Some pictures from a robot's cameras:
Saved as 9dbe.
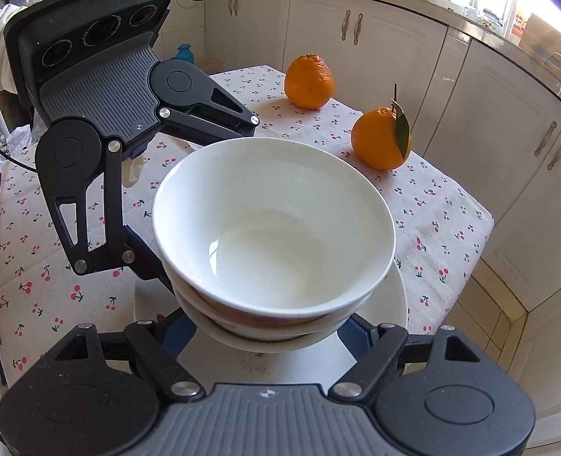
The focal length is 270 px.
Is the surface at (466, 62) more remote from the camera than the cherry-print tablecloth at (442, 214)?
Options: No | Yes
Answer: Yes
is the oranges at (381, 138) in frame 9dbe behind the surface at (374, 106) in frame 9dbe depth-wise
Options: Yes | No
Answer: No
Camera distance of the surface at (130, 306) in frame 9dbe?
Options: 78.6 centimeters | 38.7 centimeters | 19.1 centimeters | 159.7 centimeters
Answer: 19.1 centimeters
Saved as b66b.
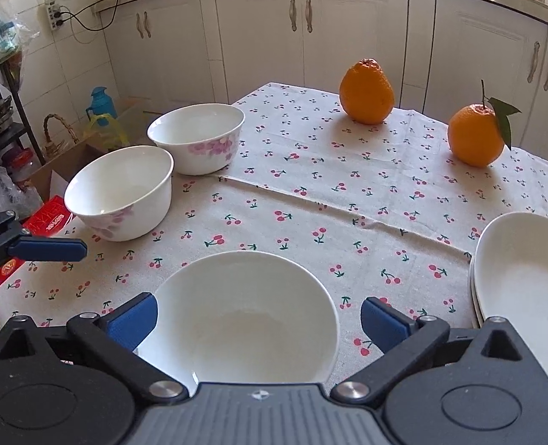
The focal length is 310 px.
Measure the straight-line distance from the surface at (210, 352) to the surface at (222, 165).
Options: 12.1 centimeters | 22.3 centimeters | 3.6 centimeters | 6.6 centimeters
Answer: 22.3 centimeters
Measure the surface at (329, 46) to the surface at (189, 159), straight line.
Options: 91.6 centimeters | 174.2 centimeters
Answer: 91.6 centimeters
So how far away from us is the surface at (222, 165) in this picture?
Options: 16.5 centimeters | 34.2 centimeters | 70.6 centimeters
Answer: 34.2 centimeters
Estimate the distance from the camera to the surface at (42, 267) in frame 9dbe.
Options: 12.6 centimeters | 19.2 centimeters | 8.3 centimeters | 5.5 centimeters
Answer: 19.2 centimeters
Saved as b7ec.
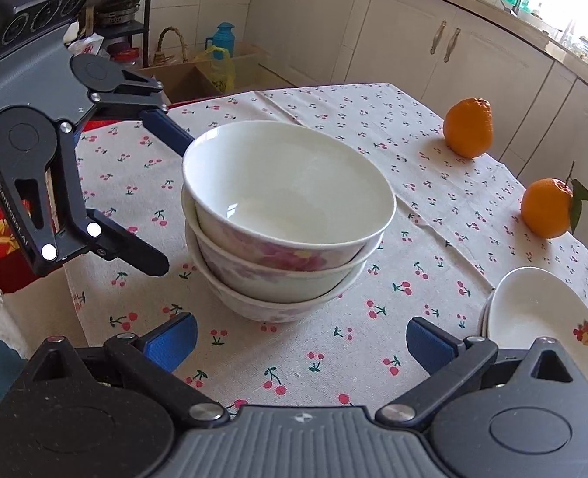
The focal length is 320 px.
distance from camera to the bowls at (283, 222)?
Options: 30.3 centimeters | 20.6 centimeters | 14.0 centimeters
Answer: 20.6 centimeters
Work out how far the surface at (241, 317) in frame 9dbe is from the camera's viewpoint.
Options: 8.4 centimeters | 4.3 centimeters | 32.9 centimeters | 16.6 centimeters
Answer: 8.4 centimeters
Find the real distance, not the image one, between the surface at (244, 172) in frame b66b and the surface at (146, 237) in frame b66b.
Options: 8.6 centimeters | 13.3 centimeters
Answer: 13.3 centimeters
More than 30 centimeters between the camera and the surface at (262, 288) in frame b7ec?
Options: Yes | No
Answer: No
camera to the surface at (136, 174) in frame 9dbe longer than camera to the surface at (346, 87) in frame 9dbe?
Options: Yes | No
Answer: No
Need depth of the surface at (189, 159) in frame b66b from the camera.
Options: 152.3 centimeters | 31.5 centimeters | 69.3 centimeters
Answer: 31.5 centimeters
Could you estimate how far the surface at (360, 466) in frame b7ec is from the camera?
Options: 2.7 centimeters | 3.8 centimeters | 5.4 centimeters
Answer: 3.8 centimeters
